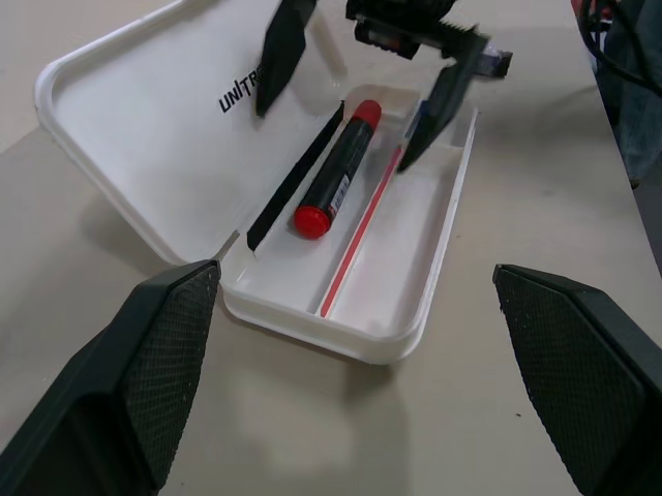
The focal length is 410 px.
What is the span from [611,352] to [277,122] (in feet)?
0.644

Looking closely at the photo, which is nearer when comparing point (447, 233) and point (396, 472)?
point (396, 472)

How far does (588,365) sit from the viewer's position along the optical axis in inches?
2.63

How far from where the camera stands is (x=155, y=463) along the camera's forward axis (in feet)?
0.216

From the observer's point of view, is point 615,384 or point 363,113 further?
point 363,113

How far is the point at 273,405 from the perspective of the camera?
14.5 centimetres

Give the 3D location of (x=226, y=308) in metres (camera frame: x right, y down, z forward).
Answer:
(-0.045, 0.025, 0.177)

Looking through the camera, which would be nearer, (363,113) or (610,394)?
(610,394)

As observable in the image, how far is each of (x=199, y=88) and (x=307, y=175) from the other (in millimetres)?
77

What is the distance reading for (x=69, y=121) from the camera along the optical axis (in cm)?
13.6

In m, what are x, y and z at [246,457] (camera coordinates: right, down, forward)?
(-0.027, 0.067, 0.132)

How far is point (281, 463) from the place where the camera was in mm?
131

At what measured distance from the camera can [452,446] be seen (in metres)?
0.132

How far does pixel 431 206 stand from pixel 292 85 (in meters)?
0.109

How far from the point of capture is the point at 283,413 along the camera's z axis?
5.61 inches

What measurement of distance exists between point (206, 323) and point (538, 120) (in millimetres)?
267

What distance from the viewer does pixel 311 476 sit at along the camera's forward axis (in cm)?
12.9
